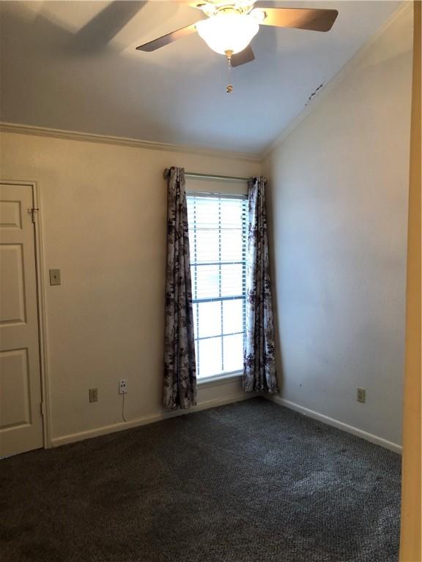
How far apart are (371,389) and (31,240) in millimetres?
2684

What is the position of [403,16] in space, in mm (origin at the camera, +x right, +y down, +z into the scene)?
(1203, -1657, 2518)

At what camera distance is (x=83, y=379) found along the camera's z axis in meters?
3.09

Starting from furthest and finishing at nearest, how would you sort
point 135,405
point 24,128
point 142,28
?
point 135,405 → point 24,128 → point 142,28

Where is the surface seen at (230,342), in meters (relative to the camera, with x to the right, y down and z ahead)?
(0.18, 0.59, 3.82)

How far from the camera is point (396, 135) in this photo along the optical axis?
2.69m

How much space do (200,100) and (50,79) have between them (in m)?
1.03

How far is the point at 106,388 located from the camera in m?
3.19

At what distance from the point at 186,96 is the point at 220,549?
110 inches

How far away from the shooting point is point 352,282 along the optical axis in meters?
3.04

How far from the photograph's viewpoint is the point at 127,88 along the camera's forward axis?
269cm

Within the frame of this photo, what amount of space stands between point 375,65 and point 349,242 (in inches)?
48.3

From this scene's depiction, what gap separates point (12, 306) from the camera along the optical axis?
9.25 feet

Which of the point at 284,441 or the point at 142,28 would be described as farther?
the point at 284,441

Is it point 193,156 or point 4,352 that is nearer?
point 4,352

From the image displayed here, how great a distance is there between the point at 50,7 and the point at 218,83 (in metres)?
1.16

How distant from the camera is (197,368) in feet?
11.9

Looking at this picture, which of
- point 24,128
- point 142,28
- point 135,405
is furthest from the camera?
point 135,405

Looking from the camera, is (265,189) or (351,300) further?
(265,189)

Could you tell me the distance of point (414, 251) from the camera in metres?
1.01

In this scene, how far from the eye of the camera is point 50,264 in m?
2.92

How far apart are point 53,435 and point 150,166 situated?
2213 mm

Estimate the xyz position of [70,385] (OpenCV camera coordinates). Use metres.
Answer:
(-1.06, 0.79, 3.04)
